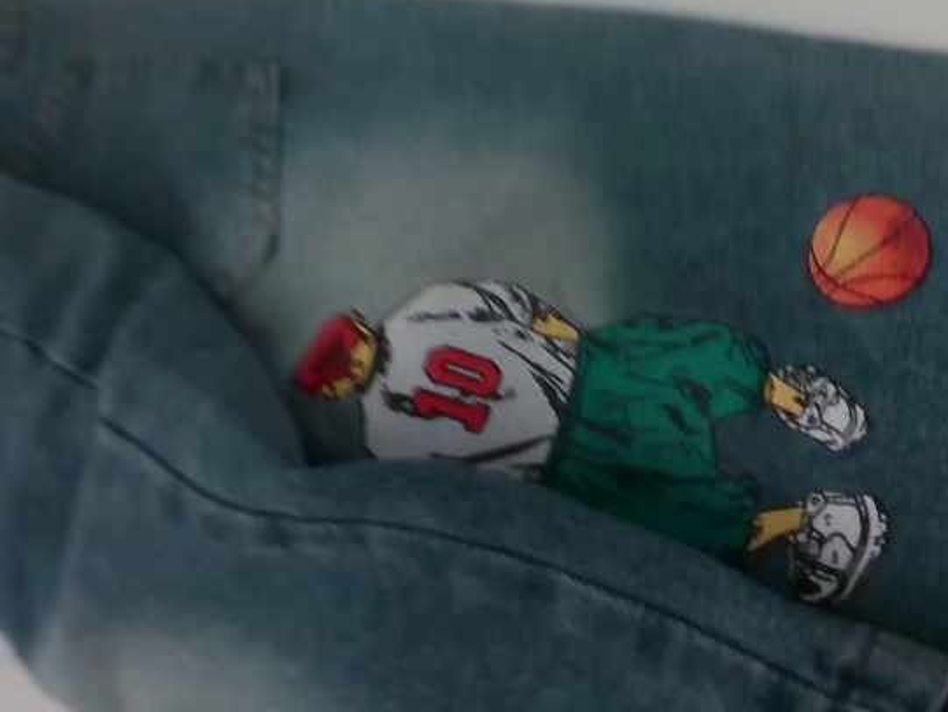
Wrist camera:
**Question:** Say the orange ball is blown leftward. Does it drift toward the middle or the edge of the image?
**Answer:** the middle

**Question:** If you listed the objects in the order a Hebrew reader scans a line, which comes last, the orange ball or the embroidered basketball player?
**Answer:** the embroidered basketball player

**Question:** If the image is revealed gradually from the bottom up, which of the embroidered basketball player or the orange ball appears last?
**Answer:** the orange ball

